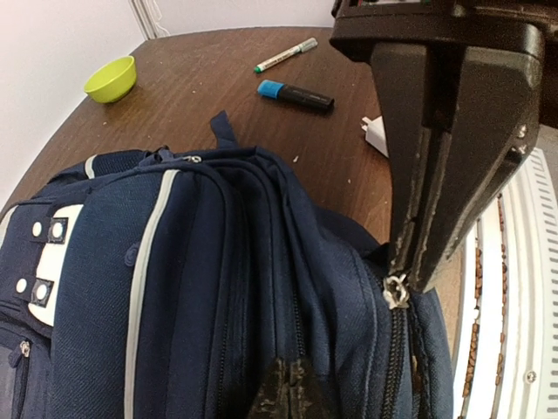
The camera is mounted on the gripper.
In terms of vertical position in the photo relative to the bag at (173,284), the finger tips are further down.
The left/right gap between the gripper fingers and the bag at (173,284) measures 2.3in left.
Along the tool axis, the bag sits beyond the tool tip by 1.9in.
